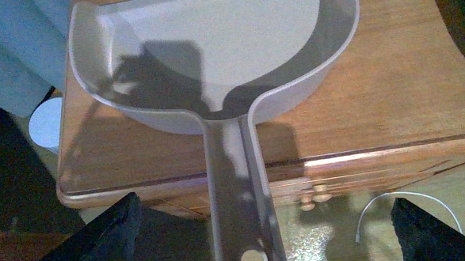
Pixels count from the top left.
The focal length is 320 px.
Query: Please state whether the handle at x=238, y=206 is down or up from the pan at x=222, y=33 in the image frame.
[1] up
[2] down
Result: 2
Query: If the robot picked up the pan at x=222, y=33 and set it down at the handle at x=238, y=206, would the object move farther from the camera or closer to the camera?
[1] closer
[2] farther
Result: 1
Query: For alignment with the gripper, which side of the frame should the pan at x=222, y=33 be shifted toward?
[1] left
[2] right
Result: 2
